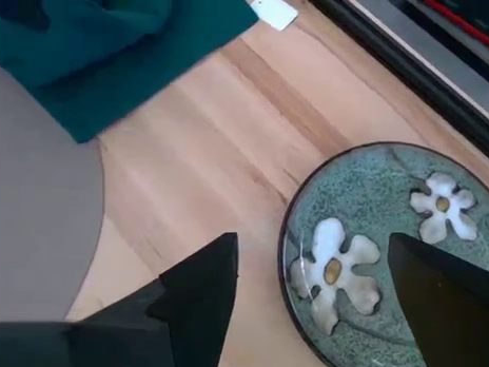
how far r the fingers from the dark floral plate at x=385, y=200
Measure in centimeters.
About 22.1 centimetres from the dark floral plate at x=385, y=200.

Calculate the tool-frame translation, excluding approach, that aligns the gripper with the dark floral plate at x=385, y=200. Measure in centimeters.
The in-plane displacement from the gripper axis to the dark floral plate at x=385, y=200 amounts to 8.1 centimetres right and 6.4 centimetres down.

